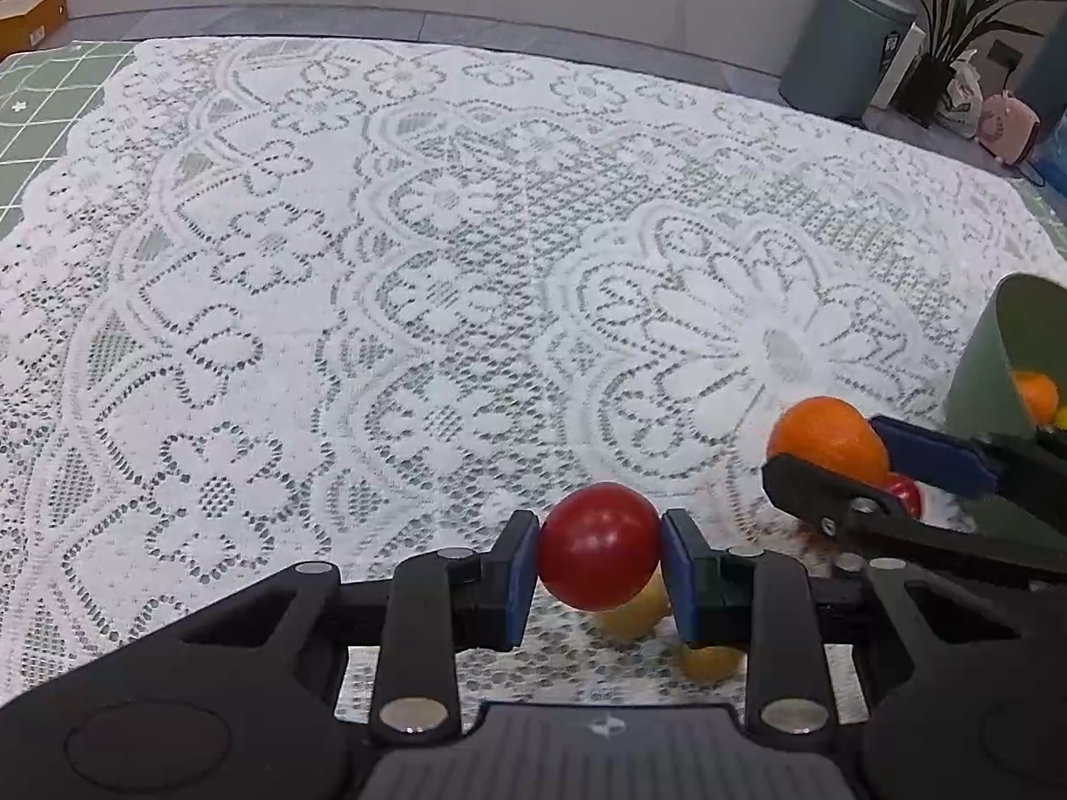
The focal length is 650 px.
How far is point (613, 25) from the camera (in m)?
1.565
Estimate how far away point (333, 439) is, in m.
0.243
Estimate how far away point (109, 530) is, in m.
0.189
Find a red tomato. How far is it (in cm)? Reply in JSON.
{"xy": [600, 542], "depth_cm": 14.8}
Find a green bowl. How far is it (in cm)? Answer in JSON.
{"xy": [1036, 326], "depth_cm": 34.8}
